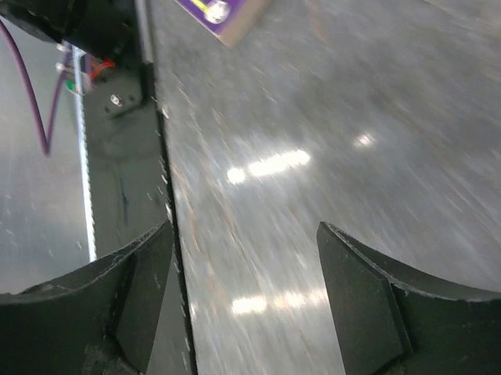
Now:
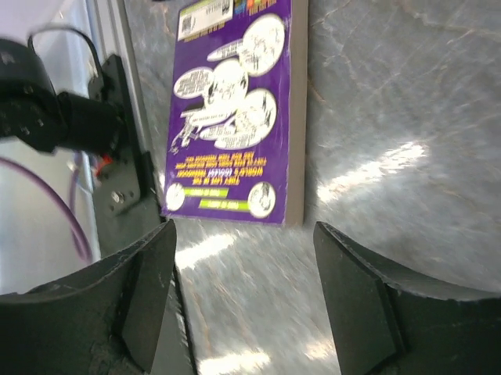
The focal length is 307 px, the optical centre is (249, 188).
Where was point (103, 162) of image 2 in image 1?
[103, 65]
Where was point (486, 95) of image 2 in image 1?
[443, 53]
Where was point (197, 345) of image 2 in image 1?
[183, 232]
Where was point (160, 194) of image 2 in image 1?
[161, 102]
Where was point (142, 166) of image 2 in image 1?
[144, 75]
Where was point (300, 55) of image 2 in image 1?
out of view
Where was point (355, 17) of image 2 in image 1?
out of view
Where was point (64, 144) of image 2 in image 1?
[73, 35]
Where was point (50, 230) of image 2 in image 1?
[25, 129]
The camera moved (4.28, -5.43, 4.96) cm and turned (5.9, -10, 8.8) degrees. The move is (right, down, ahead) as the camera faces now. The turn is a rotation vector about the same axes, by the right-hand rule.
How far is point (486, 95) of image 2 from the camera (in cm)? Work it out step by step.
Same point in image 1: (443, 53)
Lens distortion: small
Corrected for the turn = (443, 53) rotated by (-5.9, 10, -8.8) degrees = (492, 40)
Disparity in y = 40 - 95 = -55 px
Pixels from centre = 40 - 188 = -148 px
Depth = (focal length * move down - pixels from centre * move ahead) / disparity = (307 * (-5.43) - (-148) * 4.96) / (-55) = (-1667.01 - (-734.08)) / (-55) = -932.93 / (-55) = 17.0 cm
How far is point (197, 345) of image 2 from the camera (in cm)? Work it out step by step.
Same point in image 1: (183, 232)
Lens distortion: small
Corrected for the turn = (183, 232) rotated by (-5.9, 10, -8.8) degrees = (246, 269)
Disparity in y = 269 - 345 = -76 px
Pixels from centre = 269 - 188 = 81 px
Depth = (focal length * move down - pixels from centre * move ahead) / disparity = (307 * (-5.43) - 81 * 4.96) / (-76) = (-1667.01 - 401.76) / (-76) = -2068.77 / (-76) = 27.2 cm
